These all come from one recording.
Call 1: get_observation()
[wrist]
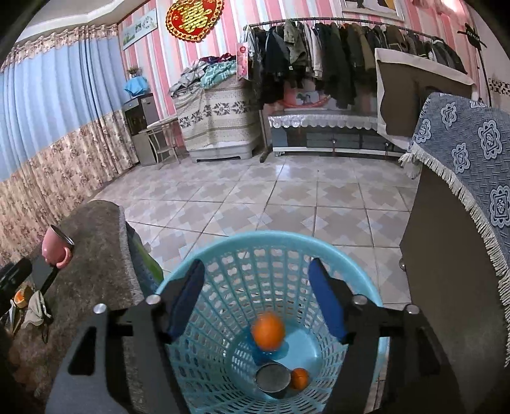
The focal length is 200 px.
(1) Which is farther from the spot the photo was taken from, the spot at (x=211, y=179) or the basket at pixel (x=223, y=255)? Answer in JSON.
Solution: {"value": "spot at (x=211, y=179)"}
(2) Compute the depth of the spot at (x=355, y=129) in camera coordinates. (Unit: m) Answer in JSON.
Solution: {"value_m": 1.51}
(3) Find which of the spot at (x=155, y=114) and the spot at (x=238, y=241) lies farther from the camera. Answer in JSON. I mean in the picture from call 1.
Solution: {"value": "spot at (x=155, y=114)"}
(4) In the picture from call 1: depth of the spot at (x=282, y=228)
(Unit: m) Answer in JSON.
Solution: {"value_m": 1.02}
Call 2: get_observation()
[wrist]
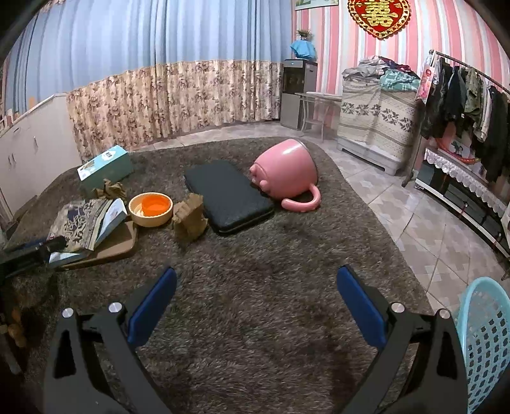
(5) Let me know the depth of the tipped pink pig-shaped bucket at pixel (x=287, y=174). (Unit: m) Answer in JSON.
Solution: {"value_m": 0.24}
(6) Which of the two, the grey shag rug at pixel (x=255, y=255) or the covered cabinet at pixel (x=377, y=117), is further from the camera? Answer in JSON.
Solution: {"value": "covered cabinet"}
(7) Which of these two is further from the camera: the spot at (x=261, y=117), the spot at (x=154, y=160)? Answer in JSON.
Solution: {"value": "spot at (x=261, y=117)"}
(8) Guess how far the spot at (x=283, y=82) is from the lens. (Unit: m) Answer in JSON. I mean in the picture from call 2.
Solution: {"value_m": 2.37}
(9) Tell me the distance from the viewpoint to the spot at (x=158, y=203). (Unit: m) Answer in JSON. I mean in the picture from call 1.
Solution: {"value_m": 1.47}
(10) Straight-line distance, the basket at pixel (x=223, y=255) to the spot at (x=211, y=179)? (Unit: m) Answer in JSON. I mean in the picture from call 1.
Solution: {"value_m": 1.48}
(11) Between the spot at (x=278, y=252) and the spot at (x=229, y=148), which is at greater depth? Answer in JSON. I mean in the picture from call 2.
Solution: {"value": "spot at (x=229, y=148)"}
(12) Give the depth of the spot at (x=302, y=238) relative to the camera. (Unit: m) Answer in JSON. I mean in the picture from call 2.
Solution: {"value_m": 0.21}
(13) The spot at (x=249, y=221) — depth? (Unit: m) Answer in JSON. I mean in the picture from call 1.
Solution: {"value_m": 1.11}
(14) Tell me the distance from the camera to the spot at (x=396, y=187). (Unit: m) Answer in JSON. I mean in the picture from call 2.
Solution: {"value_m": 1.37}
